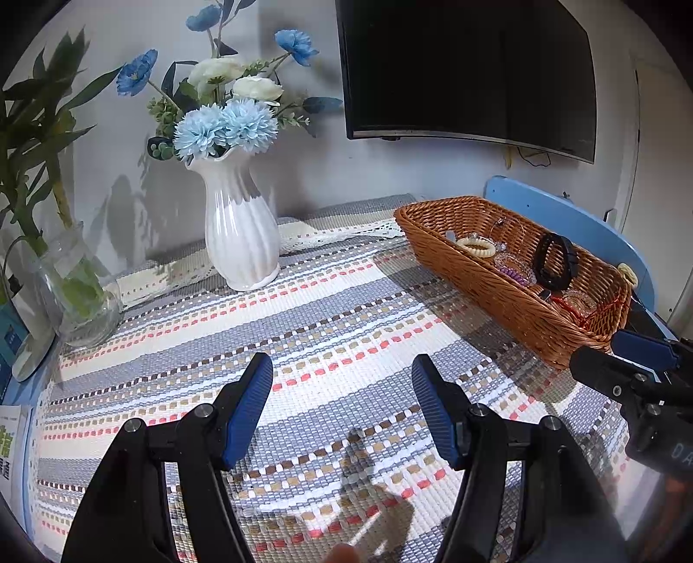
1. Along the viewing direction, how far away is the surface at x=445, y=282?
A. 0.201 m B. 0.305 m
B
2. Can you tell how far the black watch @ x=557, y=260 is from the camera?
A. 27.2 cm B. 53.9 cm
A
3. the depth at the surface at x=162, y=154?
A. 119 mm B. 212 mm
B
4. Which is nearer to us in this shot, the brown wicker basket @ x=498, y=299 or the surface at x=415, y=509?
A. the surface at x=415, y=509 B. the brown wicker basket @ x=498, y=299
A
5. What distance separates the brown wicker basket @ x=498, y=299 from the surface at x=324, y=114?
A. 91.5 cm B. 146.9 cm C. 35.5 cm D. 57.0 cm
C
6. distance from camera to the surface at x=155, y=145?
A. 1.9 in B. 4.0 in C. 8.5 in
C
